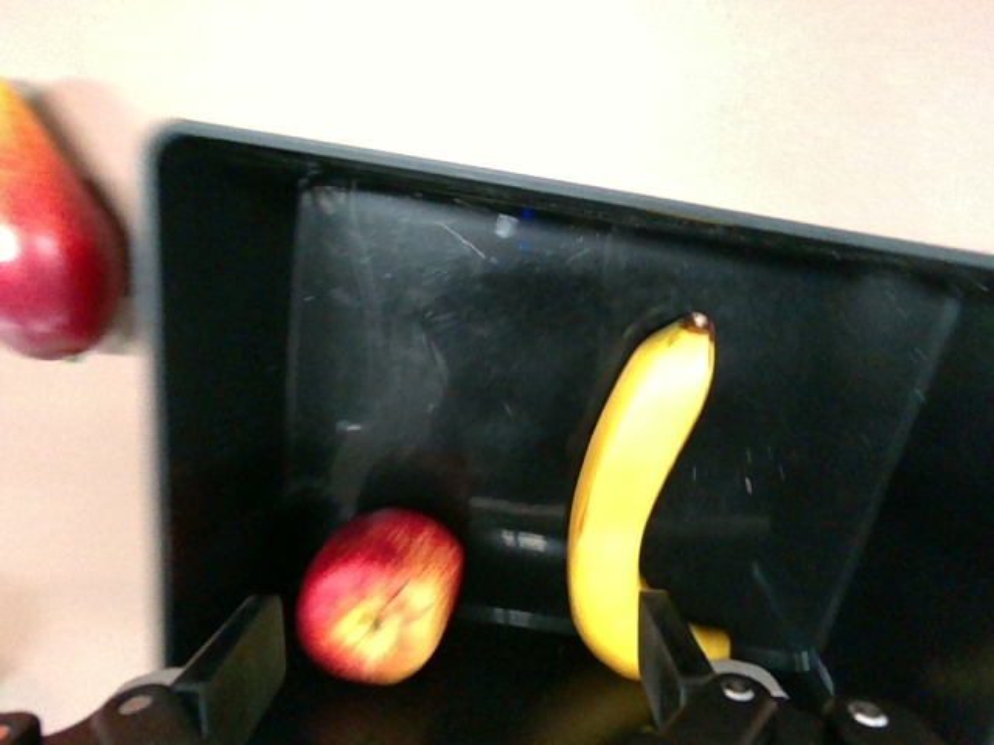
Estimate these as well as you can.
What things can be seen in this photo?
A banana, two red-yellow fruits, a black bin, gripper fingers

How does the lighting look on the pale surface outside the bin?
Bright, overexposed toward the top

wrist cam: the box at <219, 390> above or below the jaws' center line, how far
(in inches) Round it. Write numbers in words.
up by two inches

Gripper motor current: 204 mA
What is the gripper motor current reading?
204 mA

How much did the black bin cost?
I can't tell the bin's price from a photo.

